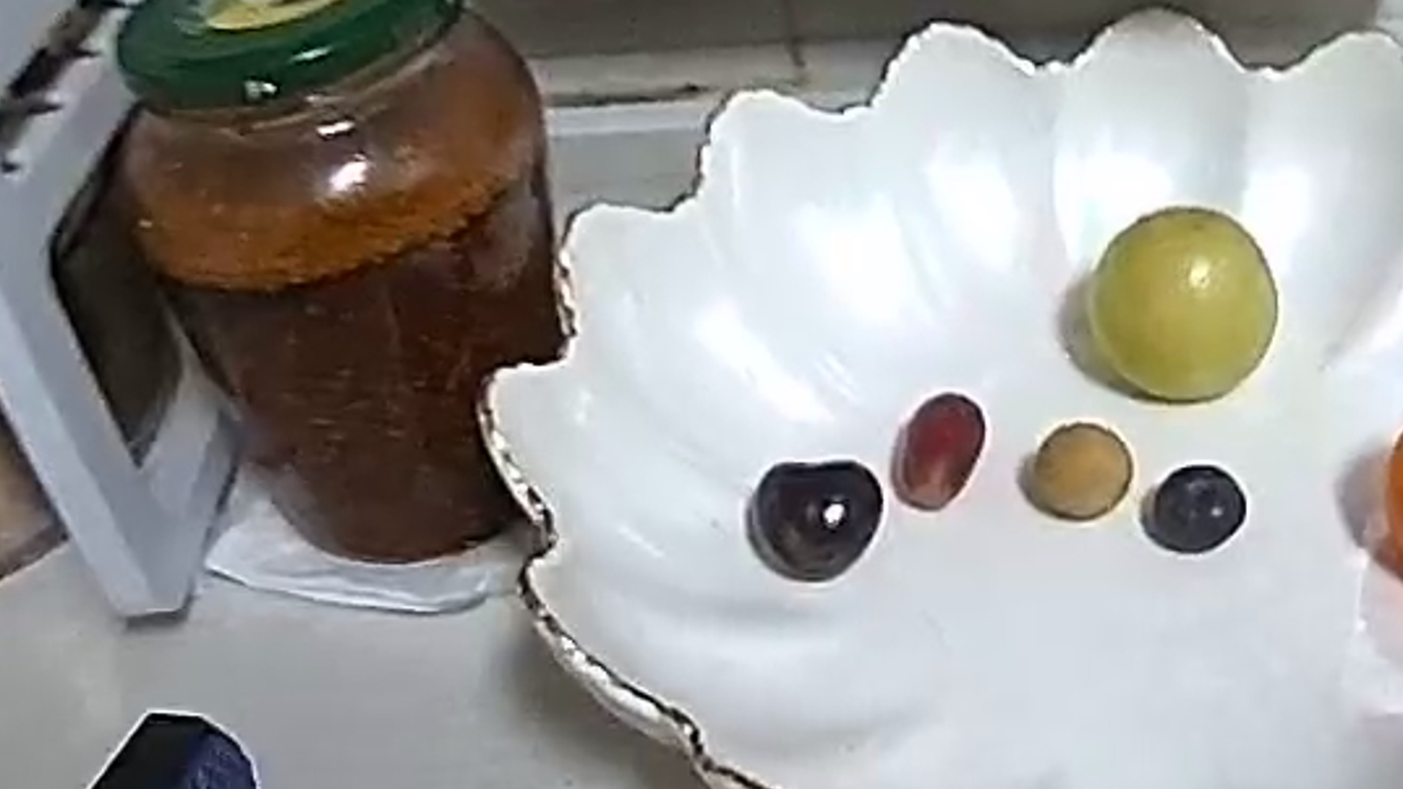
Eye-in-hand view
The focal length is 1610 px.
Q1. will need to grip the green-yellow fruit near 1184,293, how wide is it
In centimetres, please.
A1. 4.7 centimetres

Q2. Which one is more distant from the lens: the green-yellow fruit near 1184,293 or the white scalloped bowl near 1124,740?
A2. The green-yellow fruit

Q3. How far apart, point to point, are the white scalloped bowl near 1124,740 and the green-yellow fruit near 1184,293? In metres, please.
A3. 0.116 metres

